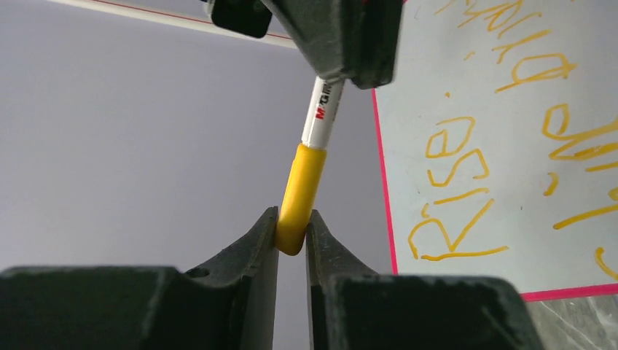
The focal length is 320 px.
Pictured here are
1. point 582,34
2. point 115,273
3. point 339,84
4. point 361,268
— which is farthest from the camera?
point 582,34

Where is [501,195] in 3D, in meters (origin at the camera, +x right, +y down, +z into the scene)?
(0.164, 0.016, 0.264)

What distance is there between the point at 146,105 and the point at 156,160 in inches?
4.48

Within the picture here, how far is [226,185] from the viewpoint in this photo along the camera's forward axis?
25.93 inches

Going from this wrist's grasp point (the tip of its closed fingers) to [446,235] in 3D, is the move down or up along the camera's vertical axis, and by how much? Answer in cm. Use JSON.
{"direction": "down", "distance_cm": 3.6}

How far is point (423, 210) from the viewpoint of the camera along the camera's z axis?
0.31m

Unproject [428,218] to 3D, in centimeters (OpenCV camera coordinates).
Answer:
(11.7, 4.0, 30.5)

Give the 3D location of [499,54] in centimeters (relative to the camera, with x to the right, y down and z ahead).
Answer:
(19.2, -12.3, 31.3)

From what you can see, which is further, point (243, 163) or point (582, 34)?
point (243, 163)

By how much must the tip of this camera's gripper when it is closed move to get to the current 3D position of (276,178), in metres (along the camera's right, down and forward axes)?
(-0.062, -0.014, 0.527)

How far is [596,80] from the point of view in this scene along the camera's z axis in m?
0.24

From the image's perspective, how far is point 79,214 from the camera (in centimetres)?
61.1

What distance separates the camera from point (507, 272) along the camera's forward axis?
9.47 inches

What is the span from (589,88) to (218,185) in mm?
585

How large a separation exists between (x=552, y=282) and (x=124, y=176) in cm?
67.8

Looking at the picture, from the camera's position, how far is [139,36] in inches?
24.79

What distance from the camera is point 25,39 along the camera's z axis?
600 mm

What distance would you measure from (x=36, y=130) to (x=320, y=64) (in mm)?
727

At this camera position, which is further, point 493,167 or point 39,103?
point 39,103

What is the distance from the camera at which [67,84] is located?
0.61 meters

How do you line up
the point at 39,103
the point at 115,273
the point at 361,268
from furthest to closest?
the point at 39,103 → the point at 361,268 → the point at 115,273

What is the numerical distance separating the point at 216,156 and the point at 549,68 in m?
0.56

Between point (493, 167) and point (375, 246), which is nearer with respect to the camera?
point (493, 167)

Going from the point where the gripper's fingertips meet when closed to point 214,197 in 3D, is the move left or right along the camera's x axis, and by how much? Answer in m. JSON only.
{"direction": "left", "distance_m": 0.189}

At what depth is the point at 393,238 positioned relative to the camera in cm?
32.7

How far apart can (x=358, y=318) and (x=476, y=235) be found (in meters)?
0.28

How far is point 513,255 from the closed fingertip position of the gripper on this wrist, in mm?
194
